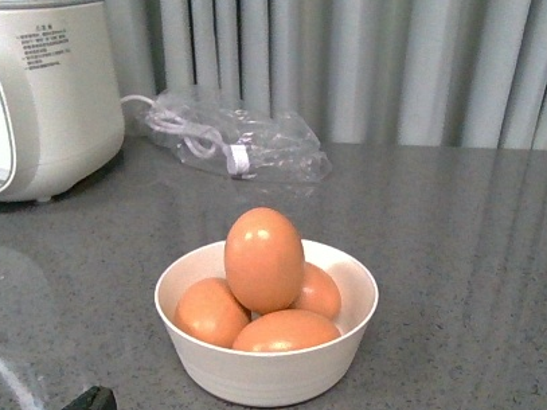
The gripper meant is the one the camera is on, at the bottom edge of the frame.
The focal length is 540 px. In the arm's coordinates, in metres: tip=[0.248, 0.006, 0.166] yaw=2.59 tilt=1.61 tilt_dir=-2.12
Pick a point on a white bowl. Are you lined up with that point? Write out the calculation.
White bowl: pixel (269, 377)
Where the gripper would land if lowered vertically: below the picture
Offset right in the picture ≈ -0.016 m
Offset up in the picture ≈ 0.123 m
Picture right, in the arm's axes = (cos(yaw), sin(yaw)) = (cos(2.59), sin(2.59)) = (-0.852, 0.524)
Picture up, in the arm's axes = (-sin(yaw), cos(yaw)) = (-0.524, -0.852)
Move = offset right × picture right + offset up × picture up = -0.016 × (-0.852, 0.524) + 0.123 × (-0.524, -0.852) = (-0.051, -0.113) m
New position = tip + move = (0.248, 0.006) + (-0.051, -0.113) = (0.197, -0.107) m
Length of the move = √((-0.051)² + (-0.113)²) = 0.124 m
Lined up (within 0.02 m)? 0.124 ≥ 0.02, so no
